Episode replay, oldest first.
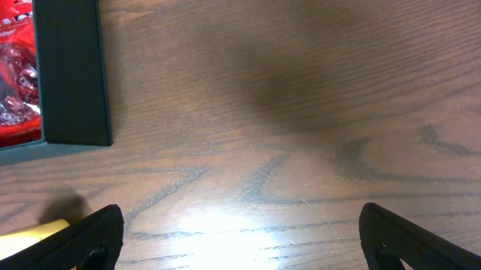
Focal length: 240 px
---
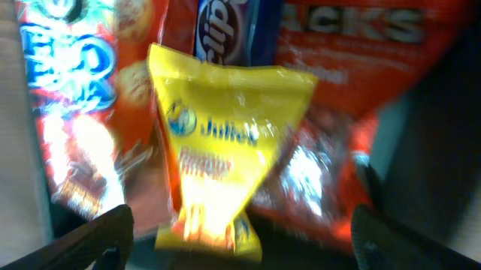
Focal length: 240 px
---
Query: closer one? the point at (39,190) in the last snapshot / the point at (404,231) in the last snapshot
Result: It's the point at (404,231) in the last snapshot.
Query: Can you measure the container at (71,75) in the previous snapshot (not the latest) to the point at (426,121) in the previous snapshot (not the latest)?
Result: roughly 0.328m
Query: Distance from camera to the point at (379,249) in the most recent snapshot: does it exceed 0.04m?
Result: Yep.
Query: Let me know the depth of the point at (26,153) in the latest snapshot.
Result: Maybe 0.243m.
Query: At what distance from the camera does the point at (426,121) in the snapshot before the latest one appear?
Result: 0.227m.
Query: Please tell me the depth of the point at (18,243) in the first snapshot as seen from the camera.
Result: 0.203m from the camera.
